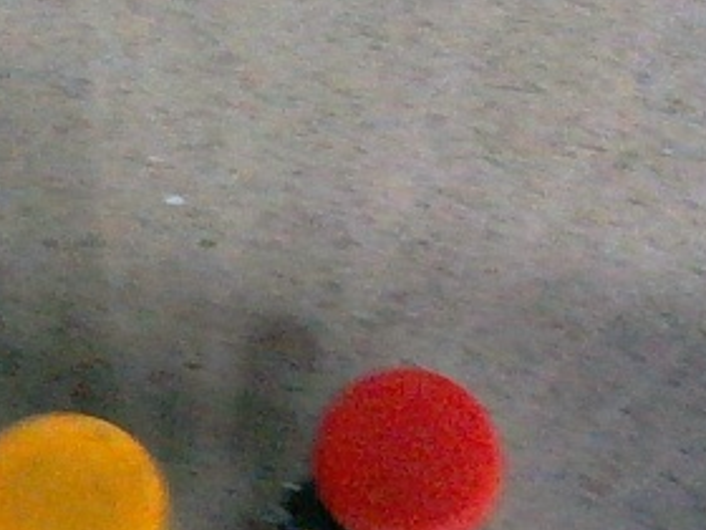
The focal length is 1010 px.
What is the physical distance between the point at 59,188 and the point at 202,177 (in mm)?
41

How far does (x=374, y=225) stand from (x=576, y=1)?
0.415ft

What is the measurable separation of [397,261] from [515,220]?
0.138ft

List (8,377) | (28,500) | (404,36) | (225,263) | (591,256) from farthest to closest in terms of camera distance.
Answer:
(404,36) > (591,256) > (225,263) > (8,377) > (28,500)

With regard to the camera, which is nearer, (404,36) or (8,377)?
(8,377)

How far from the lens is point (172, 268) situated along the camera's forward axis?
0.28 m

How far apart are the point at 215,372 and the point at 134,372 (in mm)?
21

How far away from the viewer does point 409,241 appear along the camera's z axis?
302 mm

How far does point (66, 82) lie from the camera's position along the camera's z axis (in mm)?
310

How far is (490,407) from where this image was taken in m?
0.28

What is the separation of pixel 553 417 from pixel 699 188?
0.10m

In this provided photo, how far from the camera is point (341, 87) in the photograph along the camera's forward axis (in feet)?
1.07

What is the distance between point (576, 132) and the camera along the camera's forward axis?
33.7cm

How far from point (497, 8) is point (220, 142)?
0.11 m

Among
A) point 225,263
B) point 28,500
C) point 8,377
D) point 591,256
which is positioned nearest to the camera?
point 28,500

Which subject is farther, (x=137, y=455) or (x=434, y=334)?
(x=434, y=334)

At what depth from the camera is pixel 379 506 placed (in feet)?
0.59

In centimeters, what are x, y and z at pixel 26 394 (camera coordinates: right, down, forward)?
(-8.4, 3.4, 25.9)

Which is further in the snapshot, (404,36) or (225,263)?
(404,36)

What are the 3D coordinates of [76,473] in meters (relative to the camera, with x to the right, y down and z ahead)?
(-0.049, 0.037, 0.178)

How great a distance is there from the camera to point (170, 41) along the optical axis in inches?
12.79

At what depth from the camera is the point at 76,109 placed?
306 millimetres

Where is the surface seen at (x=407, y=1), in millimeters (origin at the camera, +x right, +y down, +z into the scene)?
(18, -87, 352)
